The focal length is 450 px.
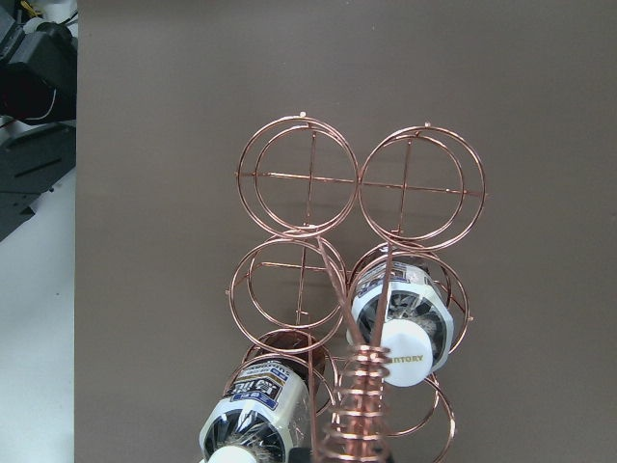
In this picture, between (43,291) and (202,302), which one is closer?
(202,302)

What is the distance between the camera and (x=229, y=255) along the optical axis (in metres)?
0.476

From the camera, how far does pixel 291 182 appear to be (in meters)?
0.467

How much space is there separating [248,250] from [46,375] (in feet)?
1.199

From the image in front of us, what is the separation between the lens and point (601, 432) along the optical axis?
0.452 metres

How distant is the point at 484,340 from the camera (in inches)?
18.02

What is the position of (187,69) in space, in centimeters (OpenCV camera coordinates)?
(-12.7, -17.2, 46.9)

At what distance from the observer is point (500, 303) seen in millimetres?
455

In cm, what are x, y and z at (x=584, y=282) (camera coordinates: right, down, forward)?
(27.5, 4.8, 44.7)

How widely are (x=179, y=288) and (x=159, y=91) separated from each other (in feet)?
0.691

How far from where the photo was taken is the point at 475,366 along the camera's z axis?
1.509ft

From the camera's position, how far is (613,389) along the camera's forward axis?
44.9 cm

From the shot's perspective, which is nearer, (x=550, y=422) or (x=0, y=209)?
(x=550, y=422)

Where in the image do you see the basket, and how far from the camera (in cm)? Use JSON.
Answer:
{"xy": [298, 176], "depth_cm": 46.5}

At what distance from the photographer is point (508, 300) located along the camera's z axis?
454mm

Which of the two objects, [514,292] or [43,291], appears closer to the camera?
[514,292]

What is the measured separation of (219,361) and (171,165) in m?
0.215

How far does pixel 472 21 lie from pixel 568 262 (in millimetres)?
258
